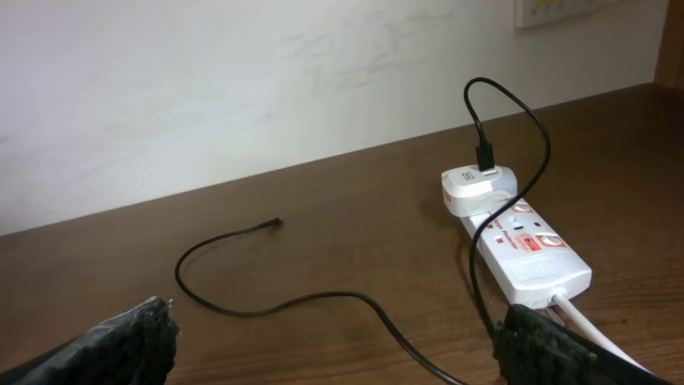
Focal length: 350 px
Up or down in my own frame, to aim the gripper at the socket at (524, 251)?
Down
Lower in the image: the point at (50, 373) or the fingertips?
The point at (50, 373)
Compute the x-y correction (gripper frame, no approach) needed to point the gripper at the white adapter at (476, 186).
Right 133 millimetres; down 66 millimetres
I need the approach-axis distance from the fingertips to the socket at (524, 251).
About 175 millimetres
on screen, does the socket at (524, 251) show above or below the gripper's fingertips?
Above
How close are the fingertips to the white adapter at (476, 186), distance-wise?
About 284 millimetres
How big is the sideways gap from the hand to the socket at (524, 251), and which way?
Right 157 millimetres
